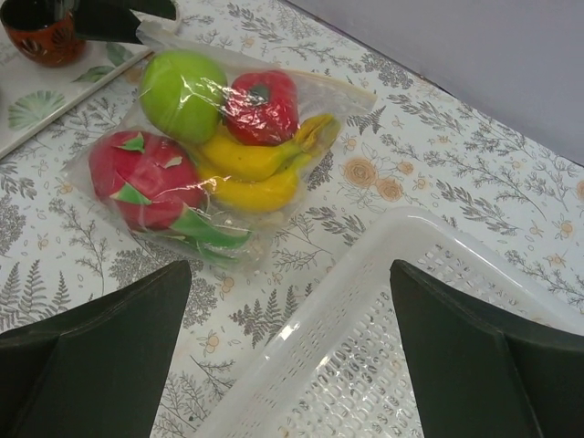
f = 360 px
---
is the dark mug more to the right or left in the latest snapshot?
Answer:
left
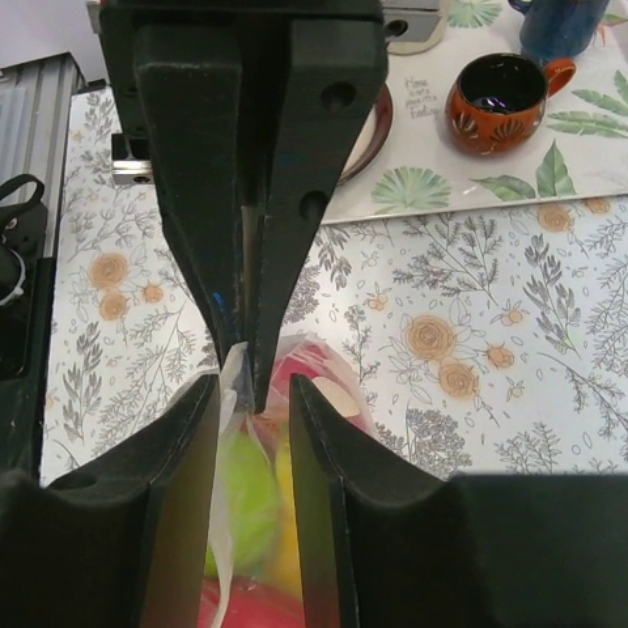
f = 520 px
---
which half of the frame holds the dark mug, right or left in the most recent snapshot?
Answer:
right
